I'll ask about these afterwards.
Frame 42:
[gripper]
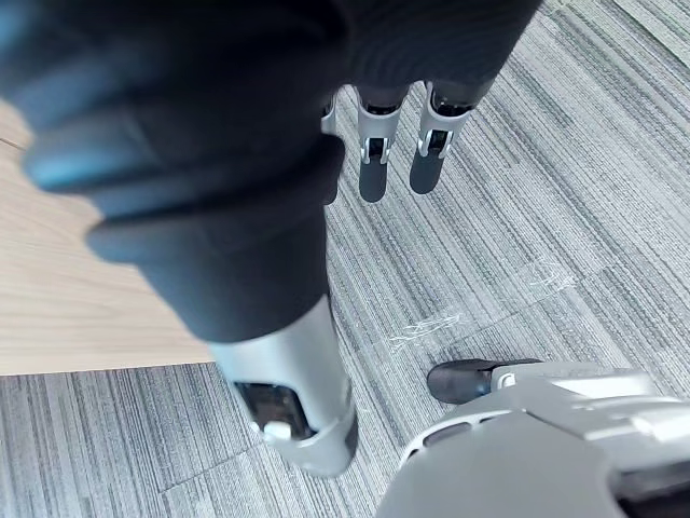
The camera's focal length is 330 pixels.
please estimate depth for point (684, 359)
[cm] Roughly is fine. 46
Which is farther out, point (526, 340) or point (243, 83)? point (526, 340)
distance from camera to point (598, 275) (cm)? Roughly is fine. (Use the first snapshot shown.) 51
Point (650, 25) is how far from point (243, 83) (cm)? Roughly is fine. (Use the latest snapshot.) 88
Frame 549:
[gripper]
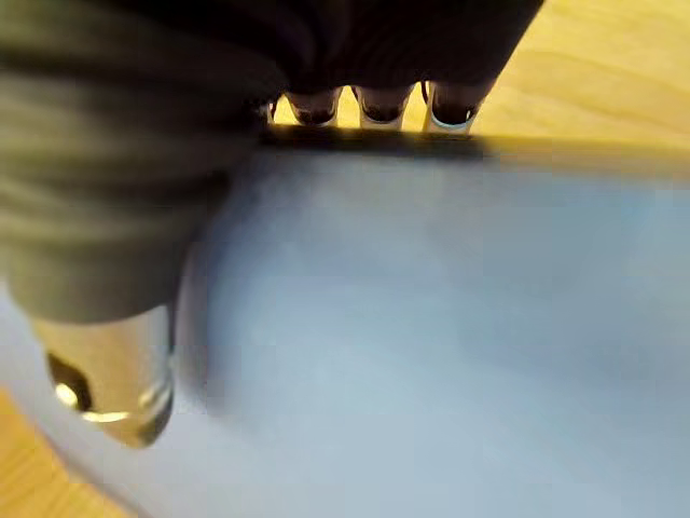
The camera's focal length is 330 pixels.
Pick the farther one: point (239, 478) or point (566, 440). point (239, 478)
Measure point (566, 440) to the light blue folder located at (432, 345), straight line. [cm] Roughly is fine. 4
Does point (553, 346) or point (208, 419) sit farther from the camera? point (208, 419)
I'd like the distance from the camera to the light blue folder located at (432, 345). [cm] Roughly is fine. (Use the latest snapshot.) 7
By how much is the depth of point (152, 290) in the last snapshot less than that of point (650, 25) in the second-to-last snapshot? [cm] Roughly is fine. 48
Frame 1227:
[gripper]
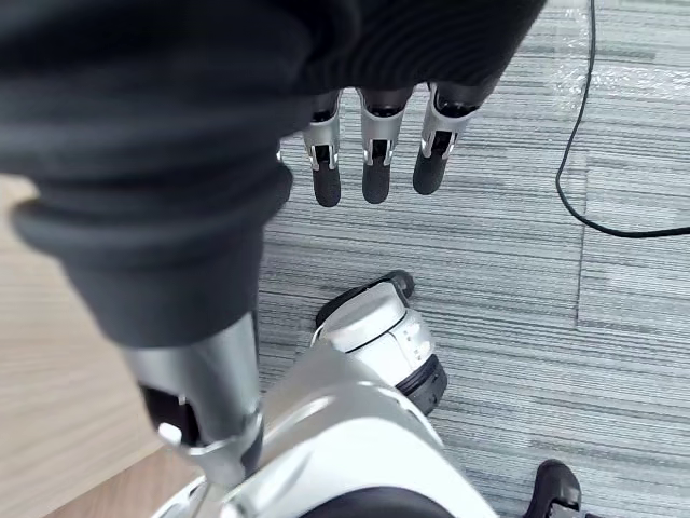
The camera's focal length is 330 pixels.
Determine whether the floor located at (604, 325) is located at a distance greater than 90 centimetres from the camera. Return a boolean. false
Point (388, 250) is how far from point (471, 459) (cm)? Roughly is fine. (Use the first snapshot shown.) 50
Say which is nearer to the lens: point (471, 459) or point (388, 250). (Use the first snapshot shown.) point (471, 459)
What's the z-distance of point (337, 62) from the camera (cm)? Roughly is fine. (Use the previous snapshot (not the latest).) 8
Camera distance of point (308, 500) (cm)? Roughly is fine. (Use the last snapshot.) 10
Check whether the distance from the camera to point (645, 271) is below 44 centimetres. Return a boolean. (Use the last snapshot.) false
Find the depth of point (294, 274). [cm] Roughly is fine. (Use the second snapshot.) 8
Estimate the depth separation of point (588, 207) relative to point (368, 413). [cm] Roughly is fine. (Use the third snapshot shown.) 45
